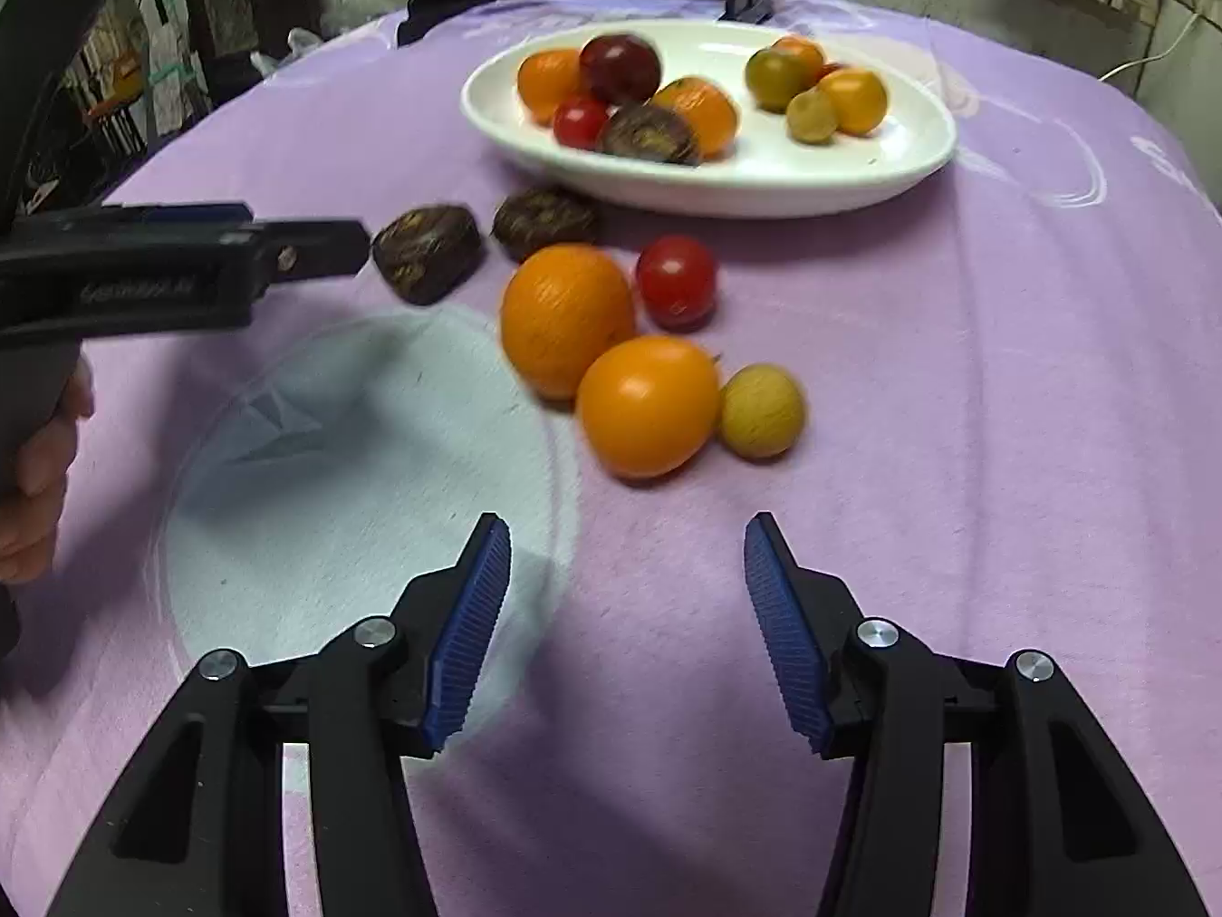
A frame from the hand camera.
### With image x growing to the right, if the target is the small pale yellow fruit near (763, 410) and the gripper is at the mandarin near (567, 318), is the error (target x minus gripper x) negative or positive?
Positive

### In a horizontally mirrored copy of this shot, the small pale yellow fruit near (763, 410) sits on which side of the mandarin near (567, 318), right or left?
Left

